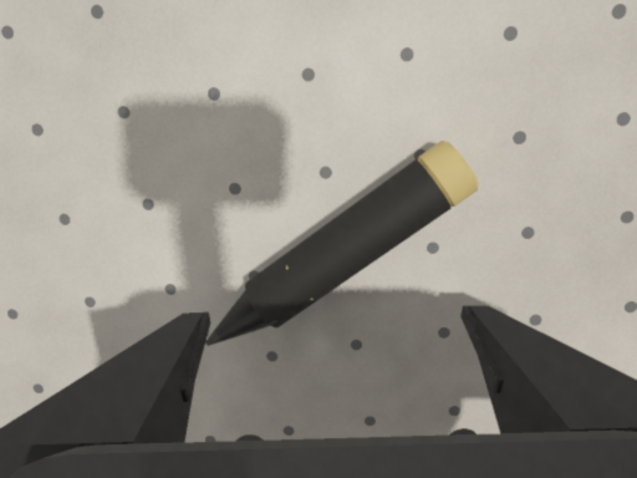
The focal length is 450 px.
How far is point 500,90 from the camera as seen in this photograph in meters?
0.13

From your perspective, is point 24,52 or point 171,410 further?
point 24,52

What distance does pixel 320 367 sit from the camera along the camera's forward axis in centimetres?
15.5

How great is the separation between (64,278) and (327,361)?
0.309 ft

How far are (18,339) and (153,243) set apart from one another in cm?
6.3

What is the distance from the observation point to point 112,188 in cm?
14.6

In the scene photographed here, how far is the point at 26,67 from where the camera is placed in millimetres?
139

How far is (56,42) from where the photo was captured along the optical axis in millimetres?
137

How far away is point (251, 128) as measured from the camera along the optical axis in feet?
0.45

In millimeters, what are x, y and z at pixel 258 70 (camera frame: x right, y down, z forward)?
(-18, -50, 135)

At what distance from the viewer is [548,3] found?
125 millimetres

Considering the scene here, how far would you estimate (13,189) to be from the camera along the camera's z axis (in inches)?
5.83

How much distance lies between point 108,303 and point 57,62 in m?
0.08

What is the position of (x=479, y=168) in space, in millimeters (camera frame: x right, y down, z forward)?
(49, -21, 137)

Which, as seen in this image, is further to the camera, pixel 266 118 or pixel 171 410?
pixel 266 118

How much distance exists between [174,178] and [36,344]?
80mm

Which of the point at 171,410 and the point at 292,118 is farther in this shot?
the point at 292,118
